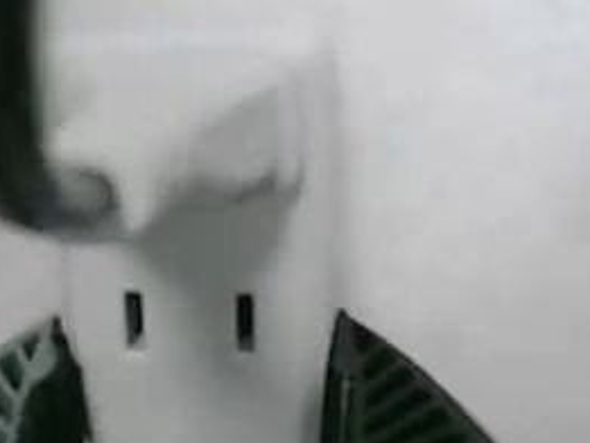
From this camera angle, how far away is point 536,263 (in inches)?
4.94

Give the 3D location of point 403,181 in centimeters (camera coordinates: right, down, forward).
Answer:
(1.3, -0.5, 12.2)

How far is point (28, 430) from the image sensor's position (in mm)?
100

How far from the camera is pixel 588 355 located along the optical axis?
0.423 feet

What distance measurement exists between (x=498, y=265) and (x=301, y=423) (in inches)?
1.23

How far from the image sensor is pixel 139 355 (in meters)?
0.110

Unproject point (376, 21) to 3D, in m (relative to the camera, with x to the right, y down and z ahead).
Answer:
(0.009, -0.023, 0.116)

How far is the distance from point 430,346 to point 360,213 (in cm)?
1.9

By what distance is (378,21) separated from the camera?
11.6 centimetres

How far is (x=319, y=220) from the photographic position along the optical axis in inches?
4.18

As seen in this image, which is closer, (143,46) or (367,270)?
(143,46)

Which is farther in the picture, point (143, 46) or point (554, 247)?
point (554, 247)

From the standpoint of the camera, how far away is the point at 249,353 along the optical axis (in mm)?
109

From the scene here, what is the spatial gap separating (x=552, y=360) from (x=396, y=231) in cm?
2.5

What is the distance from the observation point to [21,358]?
109 millimetres

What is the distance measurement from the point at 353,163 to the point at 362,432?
3.4 cm

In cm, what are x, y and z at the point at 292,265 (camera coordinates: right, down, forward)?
(0.0, 0.5, 10.6)

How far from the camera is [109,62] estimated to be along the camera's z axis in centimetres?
9.5

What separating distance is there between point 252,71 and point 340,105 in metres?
0.027

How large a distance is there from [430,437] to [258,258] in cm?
2.4
